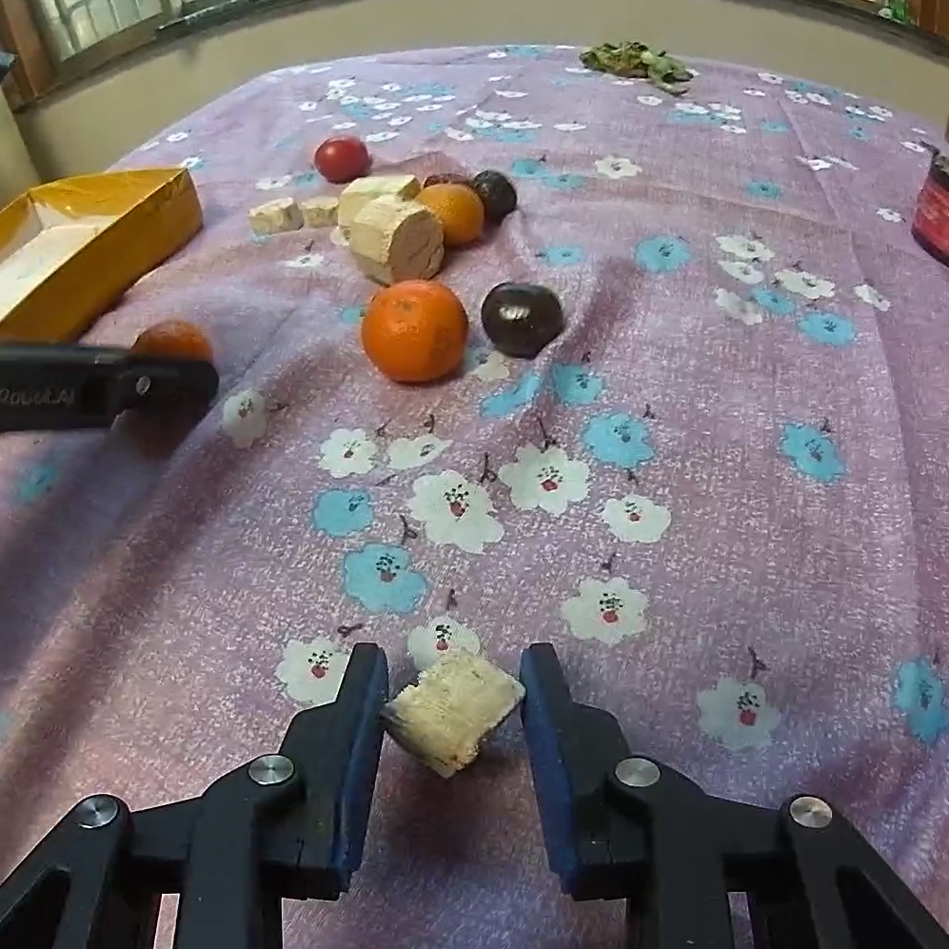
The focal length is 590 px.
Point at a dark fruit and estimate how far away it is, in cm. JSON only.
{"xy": [523, 313], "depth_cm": 18.6}
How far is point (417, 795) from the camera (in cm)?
11.8
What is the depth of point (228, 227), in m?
0.305
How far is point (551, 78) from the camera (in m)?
0.427
